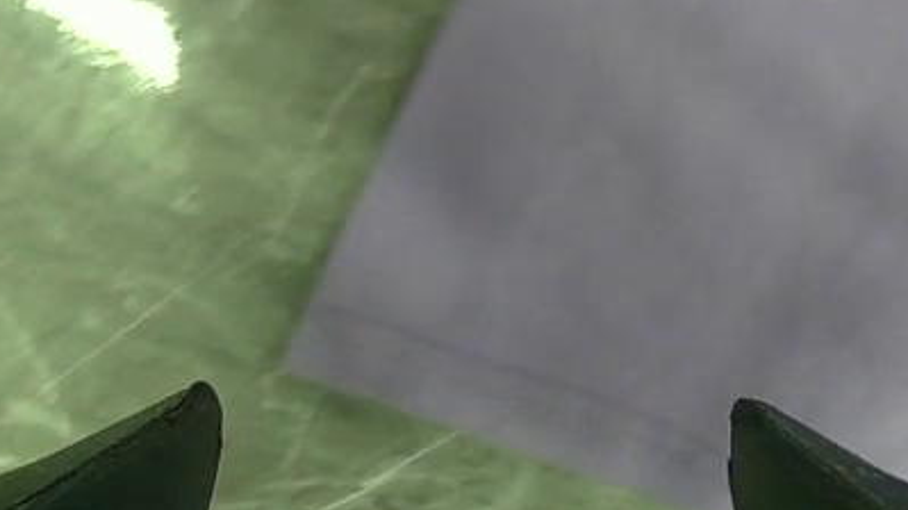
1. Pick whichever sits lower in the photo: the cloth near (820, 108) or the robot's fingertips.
The robot's fingertips
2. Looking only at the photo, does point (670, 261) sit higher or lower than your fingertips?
Higher
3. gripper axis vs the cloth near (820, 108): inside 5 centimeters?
No
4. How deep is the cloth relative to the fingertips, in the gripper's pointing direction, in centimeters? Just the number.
7.1
